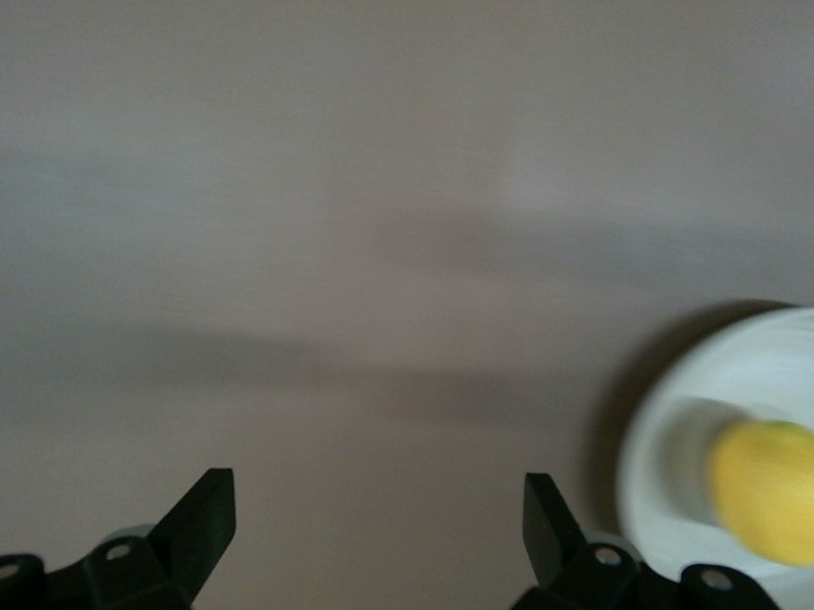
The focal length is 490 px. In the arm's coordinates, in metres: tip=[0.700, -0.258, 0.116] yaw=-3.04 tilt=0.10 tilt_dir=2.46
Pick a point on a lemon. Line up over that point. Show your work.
Lemon: at (758, 460)
Where the gripper would land: (378, 388)
Error right in the picture ~ 0.192 m
Error up in the picture ~ -0.032 m
Picture right, in the arm's axes = (cos(yaw), sin(yaw)) = (cos(-3.04), sin(-3.04)) = (-0.995, -0.101)
Picture up, in the arm's axes = (-sin(yaw), cos(yaw)) = (0.101, -0.995)
Move = error right * picture right + error up * picture up = 0.192 * (-0.995, -0.101) + (-0.032) * (0.101, -0.995) = (-0.194, 0.012) m
Target = tip + move = (0.700, -0.258) + (-0.194, 0.012) = (0.506, -0.246) m
Distance to move = sqrt((-0.194)**2 + 0.012**2) = 0.194 m
Lined up before moving (within 0.02 m)? 0.194 >= 0.02, so no
